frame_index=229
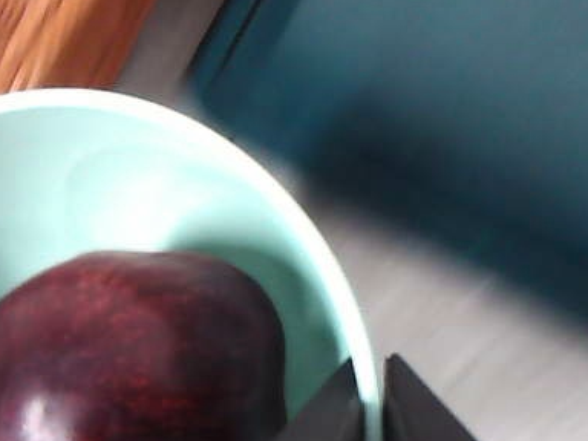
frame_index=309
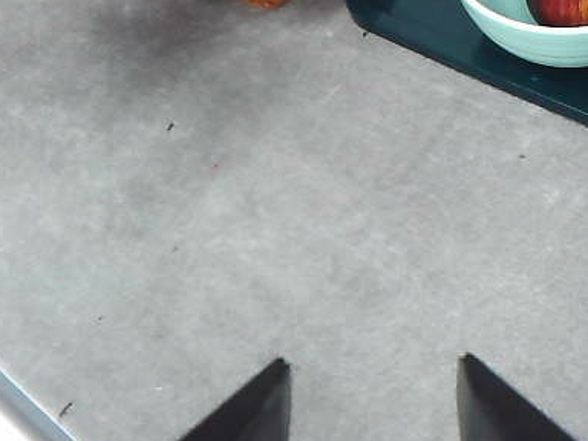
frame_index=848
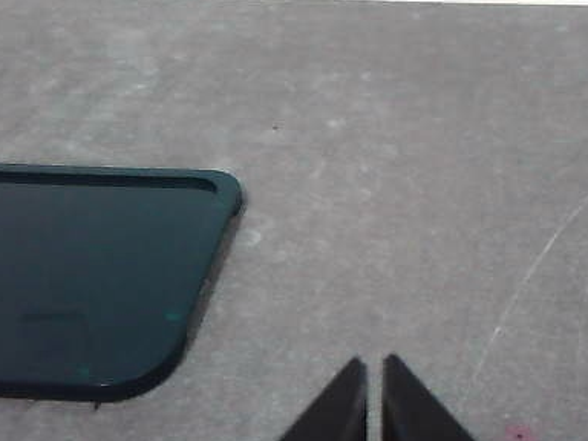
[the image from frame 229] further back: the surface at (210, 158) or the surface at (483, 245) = surface at (483, 245)
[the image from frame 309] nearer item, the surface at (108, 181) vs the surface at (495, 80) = surface at (495, 80)
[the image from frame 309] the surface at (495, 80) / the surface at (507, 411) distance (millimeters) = 267
